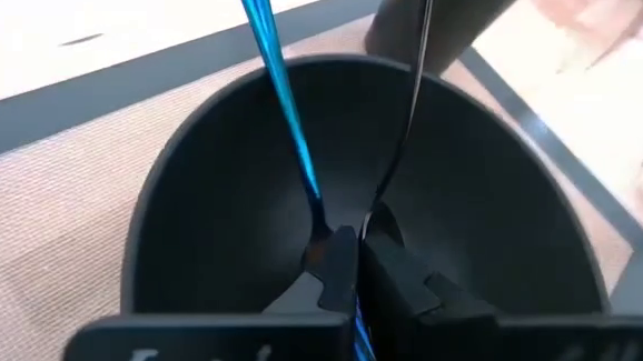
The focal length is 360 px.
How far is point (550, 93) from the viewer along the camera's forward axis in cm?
29.7

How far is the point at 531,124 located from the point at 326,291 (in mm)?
267

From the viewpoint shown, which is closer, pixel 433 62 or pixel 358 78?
pixel 358 78

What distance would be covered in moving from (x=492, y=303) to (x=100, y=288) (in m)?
0.158

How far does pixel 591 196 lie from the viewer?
0.258 meters

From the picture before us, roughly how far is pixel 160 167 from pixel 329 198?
8.1 cm

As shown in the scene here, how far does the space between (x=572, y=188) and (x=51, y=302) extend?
31.1 centimetres

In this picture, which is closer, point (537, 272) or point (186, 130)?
point (186, 130)

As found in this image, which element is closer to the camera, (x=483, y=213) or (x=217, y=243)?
(x=217, y=243)

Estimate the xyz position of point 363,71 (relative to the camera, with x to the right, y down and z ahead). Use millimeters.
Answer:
(16, -42, 138)

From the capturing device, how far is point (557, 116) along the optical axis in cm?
28.7

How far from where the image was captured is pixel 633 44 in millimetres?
386

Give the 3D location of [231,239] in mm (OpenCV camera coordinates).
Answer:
(-34, 22, 137)

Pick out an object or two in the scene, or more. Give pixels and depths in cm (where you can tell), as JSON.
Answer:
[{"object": "dark metal utensil", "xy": [414, 103]}, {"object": "blue utensil", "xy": [283, 96], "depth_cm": 11.2}]

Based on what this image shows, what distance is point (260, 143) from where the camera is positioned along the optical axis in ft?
0.445

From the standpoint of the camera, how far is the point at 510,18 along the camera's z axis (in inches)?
12.93

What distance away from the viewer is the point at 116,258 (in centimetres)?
15.0

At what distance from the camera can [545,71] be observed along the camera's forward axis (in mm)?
309
